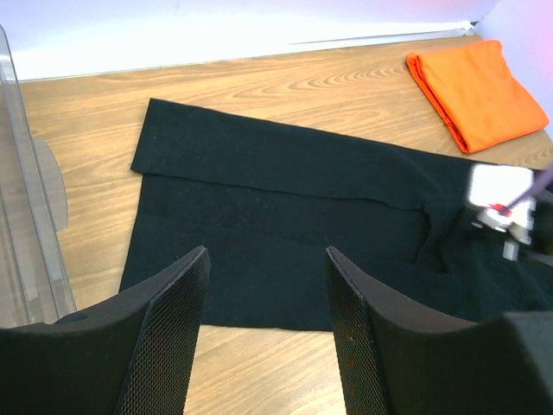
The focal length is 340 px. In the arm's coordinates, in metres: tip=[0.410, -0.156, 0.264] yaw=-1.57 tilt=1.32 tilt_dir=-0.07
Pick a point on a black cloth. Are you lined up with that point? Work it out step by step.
Black cloth: at (262, 192)
Spot straight below the gripper: (213, 317)
Offset right in the picture: about 0.050 m
Offset up in the picture: about 0.158 m
Picture right, in the arm's axes = (cos(yaw), sin(yaw)) = (cos(-1.57), sin(-1.57)) = (0.001, -1.000)
Picture up, in the arm's axes = (-sin(yaw), cos(yaw)) = (1.000, 0.001)
Move = offset right * picture right + offset up * picture up = 0.050 * (0.001, -1.000) + 0.158 * (1.000, 0.001) = (0.158, -0.050) m
New position = tip + move = (0.410, -0.156) + (0.158, -0.050) = (0.568, -0.206) m
Length of the move = sqrt(0.158^2 + (-0.050)^2) = 0.166 m
Lined up (within 0.02 m)? 0.166 >= 0.02, so no
